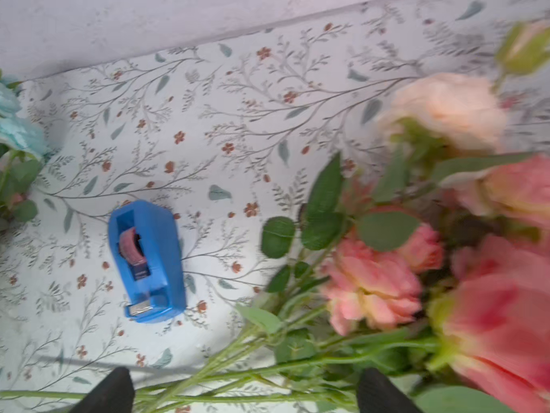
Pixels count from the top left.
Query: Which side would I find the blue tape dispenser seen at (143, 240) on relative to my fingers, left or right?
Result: left
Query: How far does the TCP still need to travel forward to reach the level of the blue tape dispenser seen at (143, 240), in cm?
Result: approx. 17.7 centimeters
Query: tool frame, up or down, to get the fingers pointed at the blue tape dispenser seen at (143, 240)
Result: down
